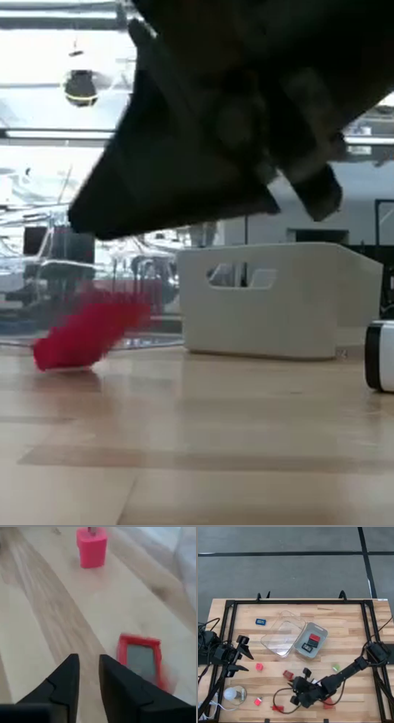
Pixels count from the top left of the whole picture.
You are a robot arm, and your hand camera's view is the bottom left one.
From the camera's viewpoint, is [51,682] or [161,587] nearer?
[51,682]

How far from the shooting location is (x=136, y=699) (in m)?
0.063

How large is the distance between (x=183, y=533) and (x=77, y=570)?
190 mm

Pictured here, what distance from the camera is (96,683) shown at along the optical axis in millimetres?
173

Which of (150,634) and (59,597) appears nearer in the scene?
(150,634)

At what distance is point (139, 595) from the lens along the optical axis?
247 mm

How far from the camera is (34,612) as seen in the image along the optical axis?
21.9cm

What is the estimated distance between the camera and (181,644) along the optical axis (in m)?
0.206

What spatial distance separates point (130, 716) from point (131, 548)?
0.931ft

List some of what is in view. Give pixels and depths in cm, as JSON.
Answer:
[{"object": "red plug-shaped block", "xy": [90, 543], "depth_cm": 25.0}]

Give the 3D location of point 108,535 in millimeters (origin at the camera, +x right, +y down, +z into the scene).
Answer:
(16, -142, 333)

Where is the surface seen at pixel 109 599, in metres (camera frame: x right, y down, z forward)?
(0.012, -0.029, 0.239)

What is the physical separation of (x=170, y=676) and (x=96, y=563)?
0.545 ft

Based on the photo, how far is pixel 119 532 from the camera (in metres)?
0.340

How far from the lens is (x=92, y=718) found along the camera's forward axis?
15.5cm

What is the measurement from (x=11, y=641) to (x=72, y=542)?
19.3cm

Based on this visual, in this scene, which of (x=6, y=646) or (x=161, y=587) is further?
(x=161, y=587)

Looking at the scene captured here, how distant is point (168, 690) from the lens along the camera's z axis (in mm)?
175
